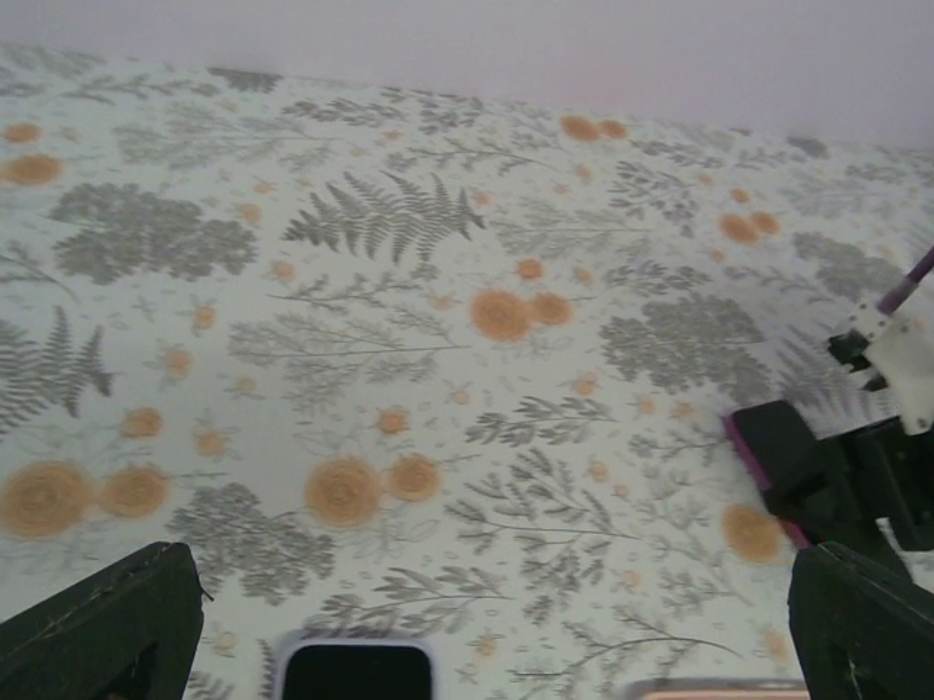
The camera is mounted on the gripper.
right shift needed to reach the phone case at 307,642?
No.
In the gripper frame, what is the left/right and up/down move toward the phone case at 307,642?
The alignment correction needed for the phone case at 307,642 in the end effector's frame is 9.0 centimetres to the left and 18.6 centimetres down.
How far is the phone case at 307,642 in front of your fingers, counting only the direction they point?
Ignoring sideways offset, the phone case at 307,642 is ahead of the fingertips along the tool axis by 14.3 centimetres.
